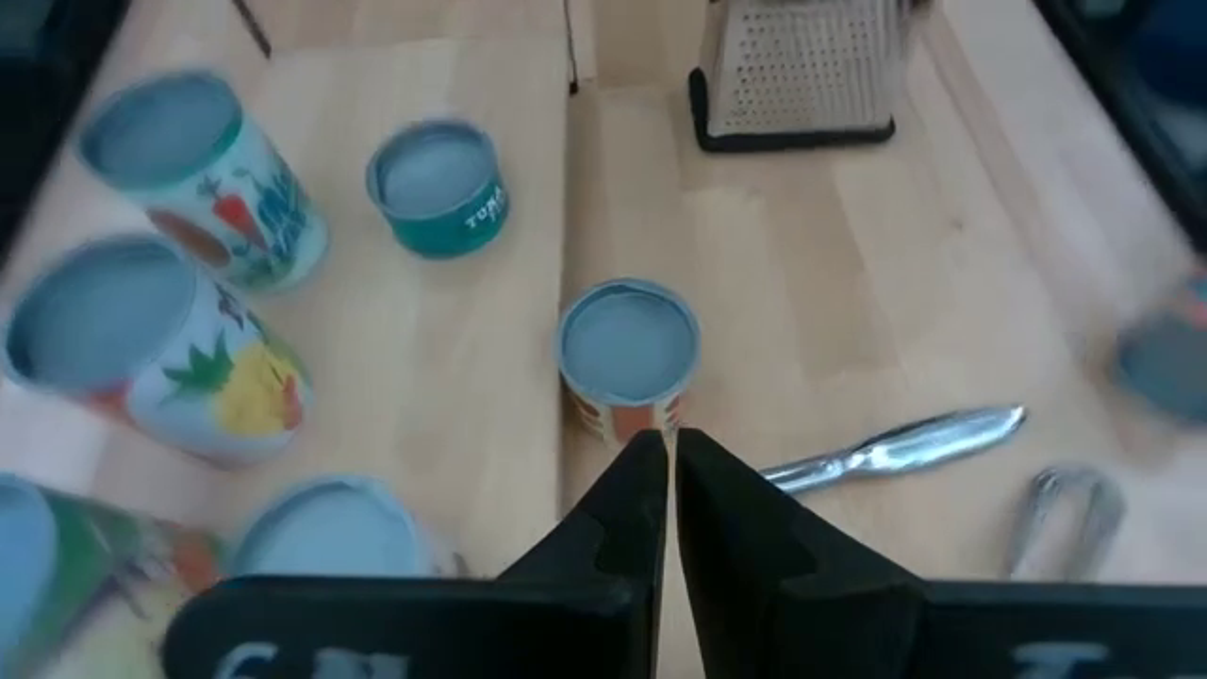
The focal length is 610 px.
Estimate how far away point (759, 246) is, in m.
0.360
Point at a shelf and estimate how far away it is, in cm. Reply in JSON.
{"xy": [489, 264], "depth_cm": 30.8}
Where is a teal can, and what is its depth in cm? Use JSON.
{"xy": [440, 185], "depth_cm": 29.9}
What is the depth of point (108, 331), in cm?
21.2
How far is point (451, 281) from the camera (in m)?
0.304
